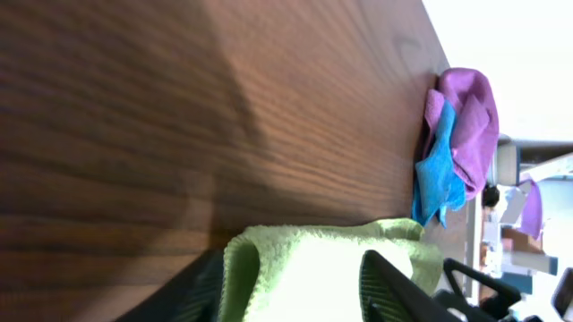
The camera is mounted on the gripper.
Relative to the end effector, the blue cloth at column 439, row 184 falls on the right.
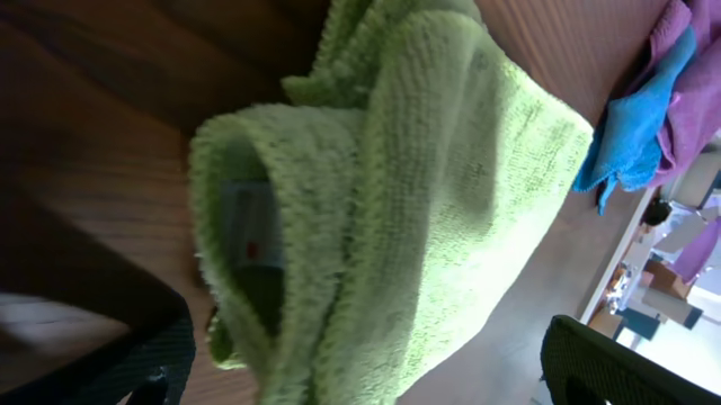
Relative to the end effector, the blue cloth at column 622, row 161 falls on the right.
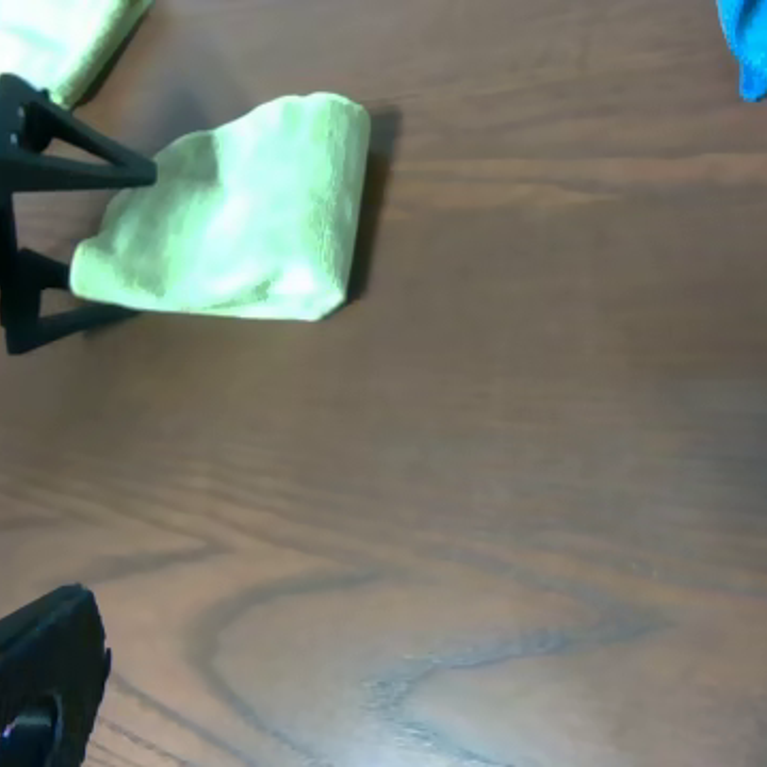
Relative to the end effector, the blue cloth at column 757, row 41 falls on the right.
